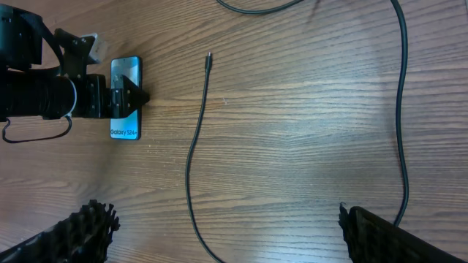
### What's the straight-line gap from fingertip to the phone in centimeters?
43.5 cm

